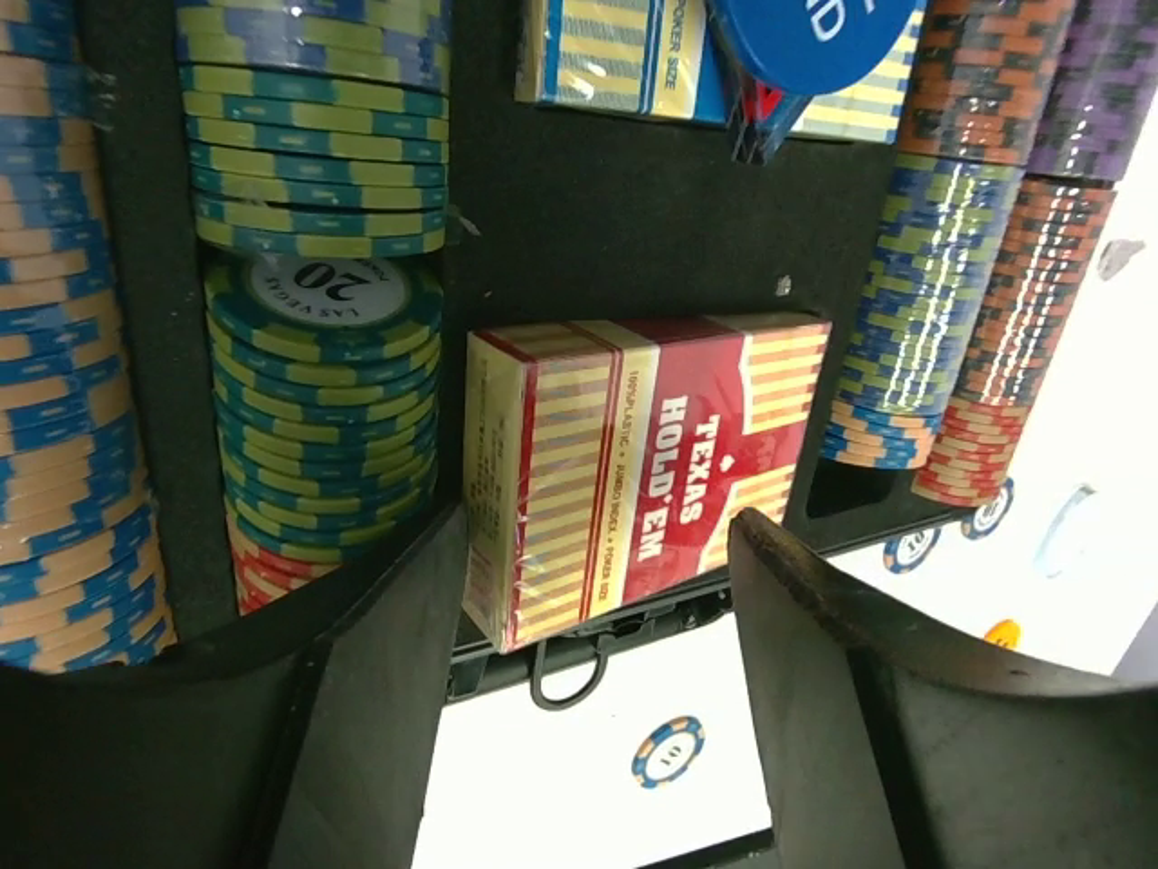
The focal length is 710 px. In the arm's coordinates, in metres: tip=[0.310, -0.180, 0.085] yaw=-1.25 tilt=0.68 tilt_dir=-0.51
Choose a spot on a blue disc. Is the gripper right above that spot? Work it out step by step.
Blue disc: at (815, 46)
Spot straight below the gripper: (586, 520)
Offset right in the picture ≈ 0.041 m
Offset up in the picture ≈ 0.090 m
Picture right, in the arm's axes = (cos(yaw), sin(yaw)) = (cos(-1.25), sin(-1.25)) = (0.315, -0.949)
Picture up, in the arm's axes = (-sin(yaw), cos(yaw)) = (0.949, 0.315)
Move = offset right × picture right + offset up × picture up = 0.041 × (0.315, -0.949) + 0.090 × (0.949, 0.315) = (0.098, -0.011) m
Target = tip + move = (0.310, -0.180) + (0.098, -0.011) = (0.408, -0.191) m
Distance to move = √(0.098² + (-0.011)²) = 0.099 m
Lined up (within 0.02 m)? 0.099 ≥ 0.02, so no
